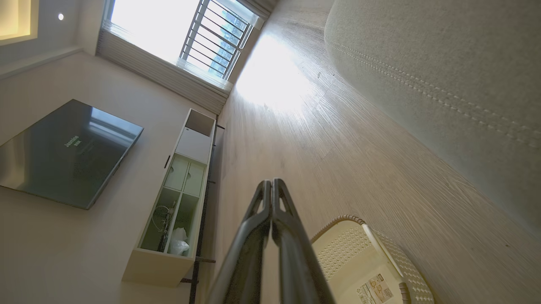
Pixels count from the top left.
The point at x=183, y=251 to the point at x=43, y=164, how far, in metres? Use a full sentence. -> The point at x=43, y=164 lies at a distance from the point at x=183, y=251 of about 1.21 meters.
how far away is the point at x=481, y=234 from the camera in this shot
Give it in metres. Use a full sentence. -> From the viewpoint of this photo, the point at x=481, y=234 is 0.36 meters away.
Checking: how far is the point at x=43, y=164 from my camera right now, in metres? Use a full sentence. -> The camera depth at the point at x=43, y=164 is 1.44 meters.
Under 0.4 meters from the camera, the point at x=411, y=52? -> yes
